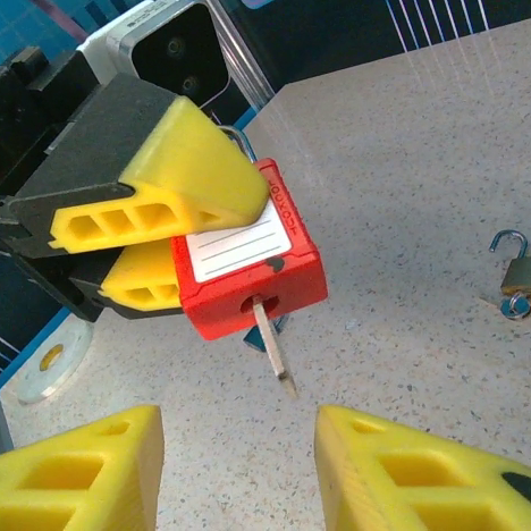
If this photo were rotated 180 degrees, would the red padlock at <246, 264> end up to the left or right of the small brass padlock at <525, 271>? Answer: right
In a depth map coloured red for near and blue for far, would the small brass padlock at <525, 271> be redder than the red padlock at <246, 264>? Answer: no
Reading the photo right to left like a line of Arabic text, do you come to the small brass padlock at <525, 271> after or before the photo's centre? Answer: before
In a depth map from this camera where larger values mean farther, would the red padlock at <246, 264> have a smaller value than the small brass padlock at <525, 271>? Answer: yes
